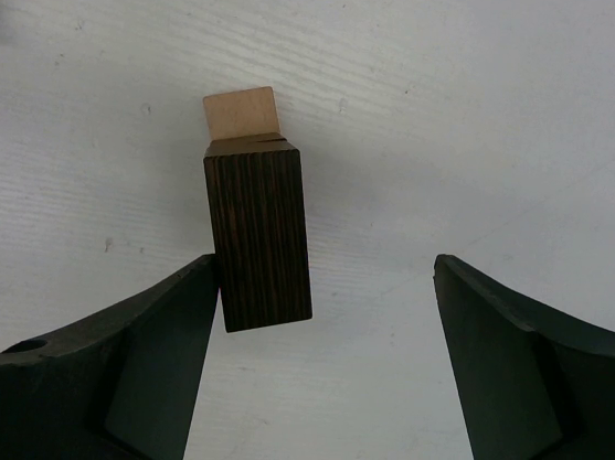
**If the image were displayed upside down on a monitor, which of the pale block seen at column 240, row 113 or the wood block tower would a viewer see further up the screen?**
the wood block tower

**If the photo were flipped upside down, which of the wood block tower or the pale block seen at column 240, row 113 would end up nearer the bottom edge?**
the pale block

